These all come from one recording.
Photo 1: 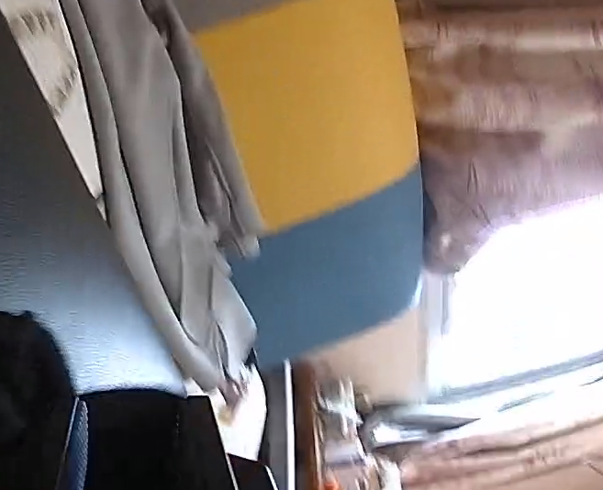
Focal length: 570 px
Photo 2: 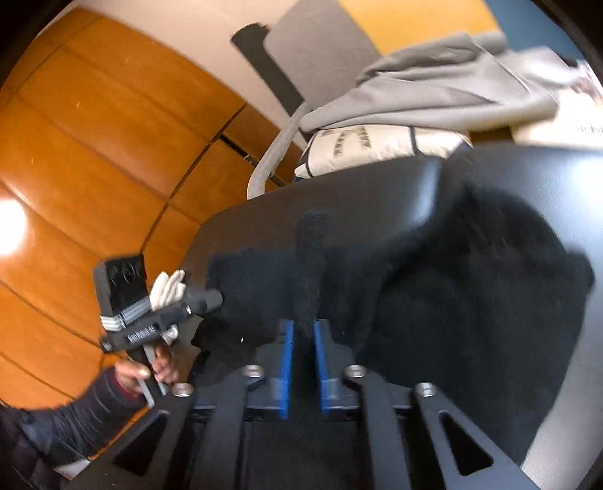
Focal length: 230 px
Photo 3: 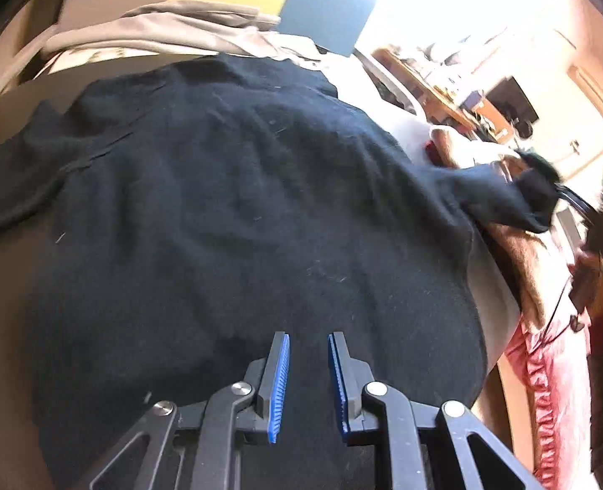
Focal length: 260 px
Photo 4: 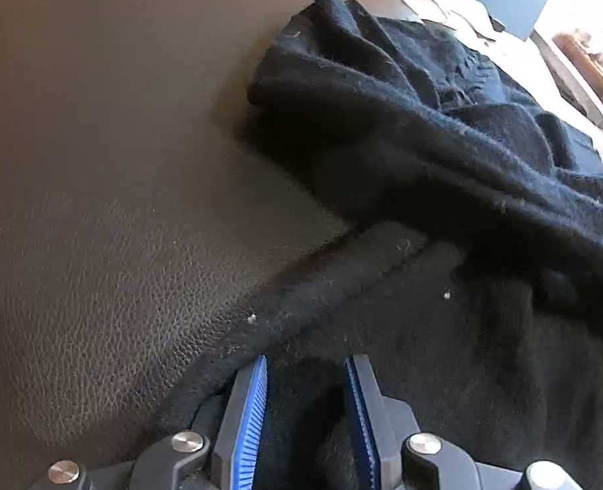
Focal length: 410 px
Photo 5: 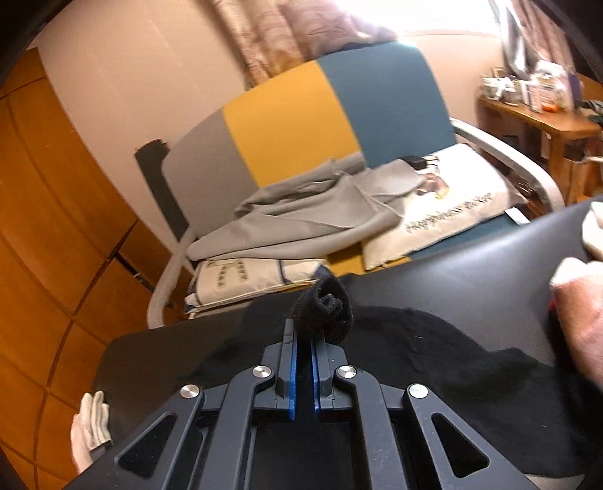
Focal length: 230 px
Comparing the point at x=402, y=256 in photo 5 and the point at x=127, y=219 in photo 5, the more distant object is the point at x=127, y=219 in photo 5.
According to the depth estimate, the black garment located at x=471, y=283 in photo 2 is 13.1 cm from the camera.
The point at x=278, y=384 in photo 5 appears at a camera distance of 7.4 cm.
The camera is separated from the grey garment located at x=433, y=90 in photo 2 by 32.2 cm.
